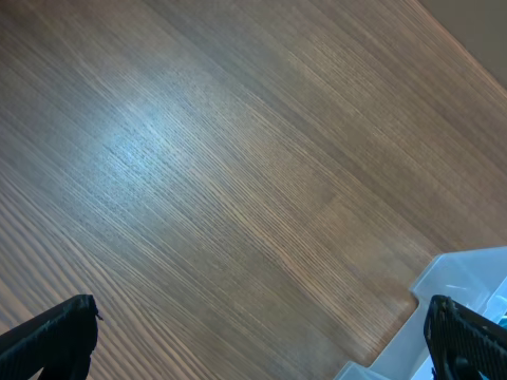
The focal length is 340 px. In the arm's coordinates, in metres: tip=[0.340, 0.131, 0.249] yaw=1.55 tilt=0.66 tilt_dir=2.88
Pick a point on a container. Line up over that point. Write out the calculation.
Container: at (489, 278)
Going straight down, the gripper lands at: (215, 269)
Offset right in the image ~ 0.227 m
Offset up in the image ~ -0.002 m
Image right, in the arm's axes = (cos(yaw), sin(yaw)) = (cos(1.55), sin(1.55)) = (0.021, 1.000)
Image up, in the arm's axes = (-sin(yaw), cos(yaw)) = (-1.000, 0.021)
Move = offset right * image right + offset up * image up = 0.227 * (0.021, 1.000) + (-0.002) * (-1.000, 0.021) = (0.007, 0.227) m
Target = tip + move = (0.340, 0.131) + (0.007, 0.227) = (0.347, 0.358) m
Distance to move = sqrt(0.007**2 + 0.227**2) = 0.227 m
Lined up already (within 0.02 m)? 0.227 >= 0.02, so no
